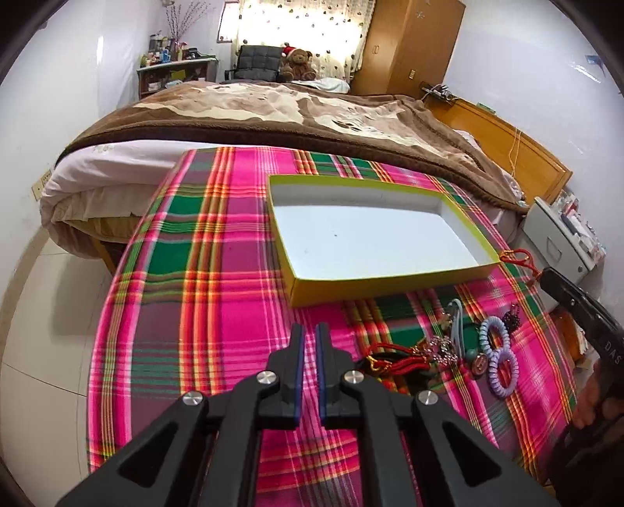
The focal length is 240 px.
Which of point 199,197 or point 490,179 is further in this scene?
point 490,179

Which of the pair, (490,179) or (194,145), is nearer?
(194,145)

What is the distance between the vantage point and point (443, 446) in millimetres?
41

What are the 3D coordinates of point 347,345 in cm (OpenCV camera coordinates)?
(2.9, 5.7, 17.0)

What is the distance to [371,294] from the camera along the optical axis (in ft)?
0.643

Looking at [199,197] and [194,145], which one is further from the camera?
[194,145]

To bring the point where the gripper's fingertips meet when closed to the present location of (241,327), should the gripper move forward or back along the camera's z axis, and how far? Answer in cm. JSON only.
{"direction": "forward", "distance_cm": 3.1}

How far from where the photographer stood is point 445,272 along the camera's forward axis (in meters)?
0.201

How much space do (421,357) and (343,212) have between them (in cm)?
18.4

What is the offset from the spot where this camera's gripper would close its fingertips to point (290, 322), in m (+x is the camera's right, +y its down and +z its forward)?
(-0.013, 0.005, 0.042)

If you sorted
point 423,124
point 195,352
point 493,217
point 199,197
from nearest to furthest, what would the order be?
1. point 195,352
2. point 199,197
3. point 493,217
4. point 423,124

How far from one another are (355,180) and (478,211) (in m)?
0.327

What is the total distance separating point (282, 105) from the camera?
871 mm

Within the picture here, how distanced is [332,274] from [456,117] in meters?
1.959

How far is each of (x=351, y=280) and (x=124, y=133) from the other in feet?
2.029

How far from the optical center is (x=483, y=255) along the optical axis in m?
0.270

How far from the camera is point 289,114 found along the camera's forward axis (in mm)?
785

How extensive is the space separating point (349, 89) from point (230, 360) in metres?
2.648

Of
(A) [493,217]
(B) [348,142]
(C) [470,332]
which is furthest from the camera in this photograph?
(A) [493,217]

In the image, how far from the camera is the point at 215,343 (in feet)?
0.491

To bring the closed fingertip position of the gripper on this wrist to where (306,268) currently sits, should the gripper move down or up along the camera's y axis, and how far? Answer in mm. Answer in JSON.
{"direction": "up", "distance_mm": 34}

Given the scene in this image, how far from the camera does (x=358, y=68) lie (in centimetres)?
184.5

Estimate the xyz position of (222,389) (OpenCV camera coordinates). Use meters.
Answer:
(-0.054, 0.076, 0.131)

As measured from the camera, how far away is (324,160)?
1.235 ft

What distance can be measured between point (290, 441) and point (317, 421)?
0.022 m

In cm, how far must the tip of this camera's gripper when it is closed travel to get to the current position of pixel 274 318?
4.9

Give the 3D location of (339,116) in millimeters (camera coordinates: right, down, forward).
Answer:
(147, -715, 957)
